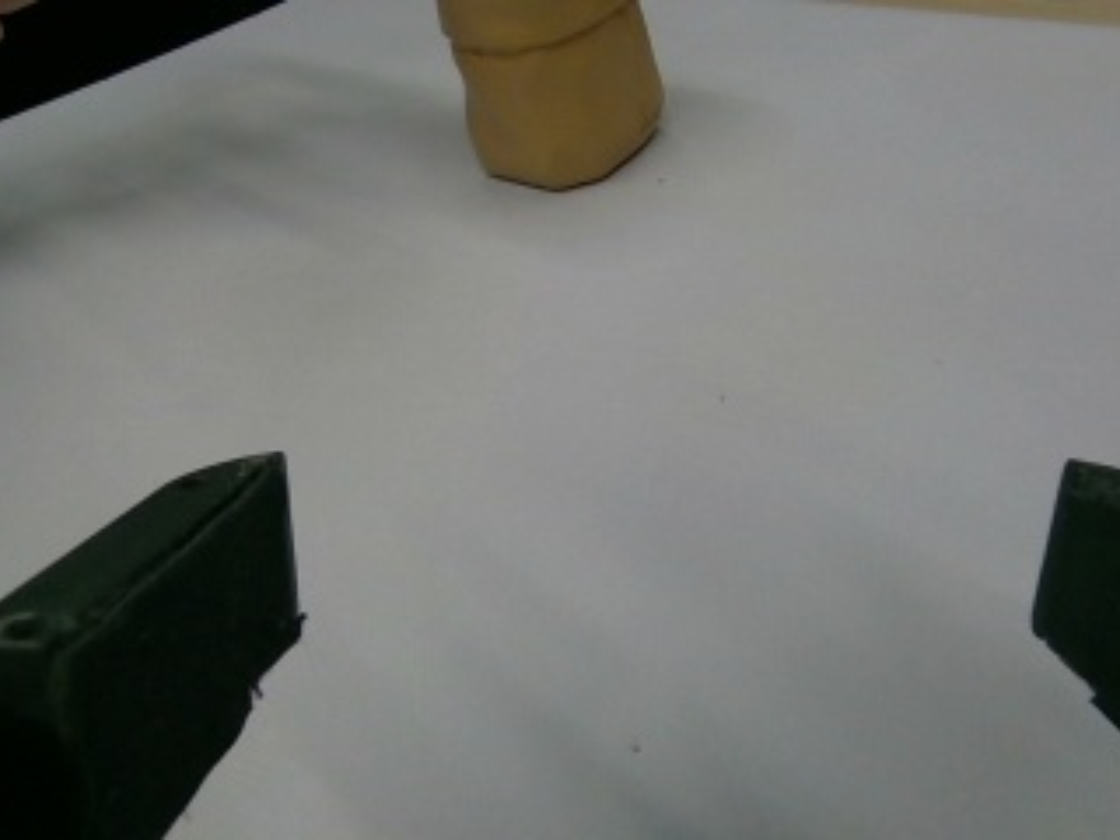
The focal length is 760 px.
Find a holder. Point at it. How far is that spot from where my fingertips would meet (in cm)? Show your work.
Where the fingertips would meet: pixel (646, 464), depth: about 11.2 cm
Holder: pixel (554, 89), depth: about 27.9 cm
Ahead = object depth - fingertip depth = 27.9 - 11.2 = 16.7 cm
Right of the fingertips: about -2.1 cm
Down from the fingertips: about -12.8 cm
Straight-line distance = sqrt(ahead^2 + right^2 + down^2) = sqrt(16.7^2 + (-2.1)^2 + (-12.8)^2) = 21.1 cm
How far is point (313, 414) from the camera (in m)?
0.239
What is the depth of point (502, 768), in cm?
15.3
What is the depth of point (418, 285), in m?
0.280
